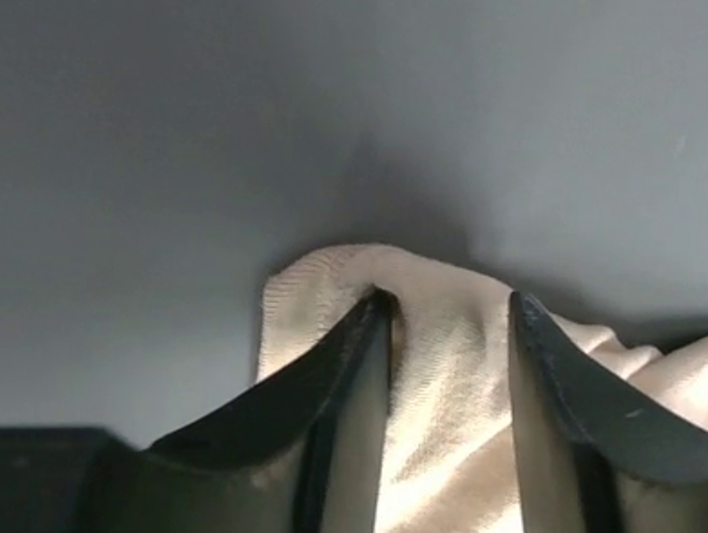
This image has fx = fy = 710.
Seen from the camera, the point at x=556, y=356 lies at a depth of 0.104 m.
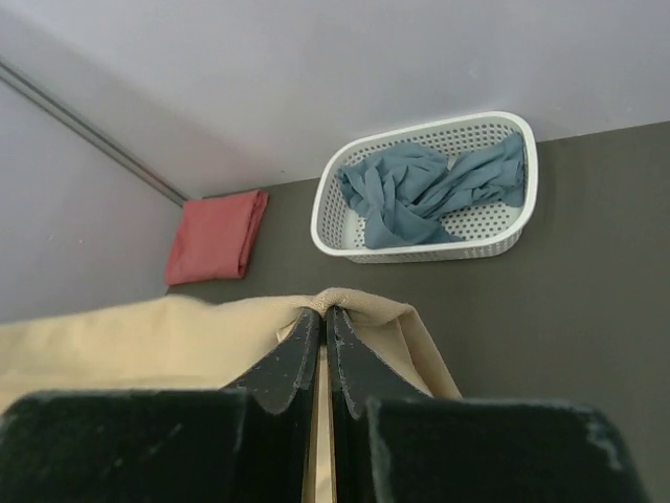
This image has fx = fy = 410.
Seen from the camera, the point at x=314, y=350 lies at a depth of 0.101 m.
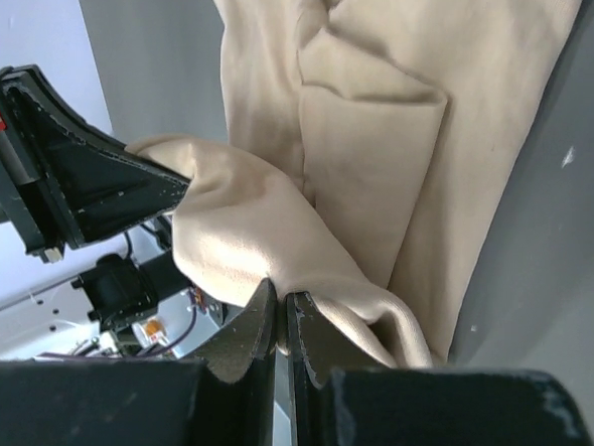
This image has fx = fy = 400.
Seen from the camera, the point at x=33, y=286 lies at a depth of 0.781 m.
